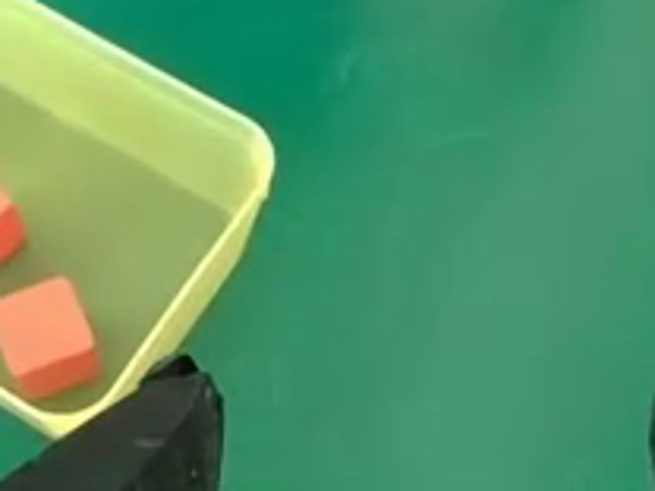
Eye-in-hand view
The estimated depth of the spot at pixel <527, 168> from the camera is 442 millimeters.
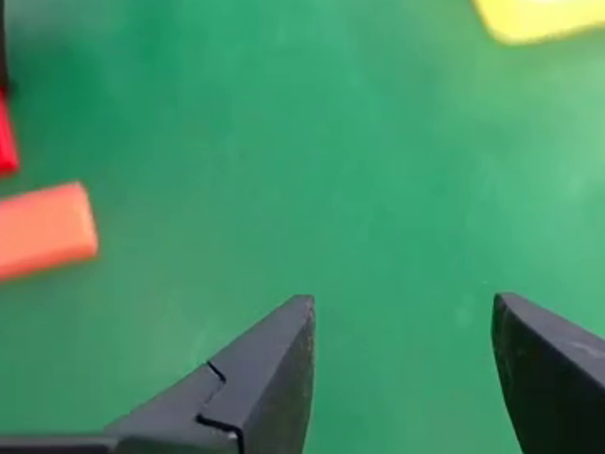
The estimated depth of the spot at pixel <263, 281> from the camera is 279 millimeters.
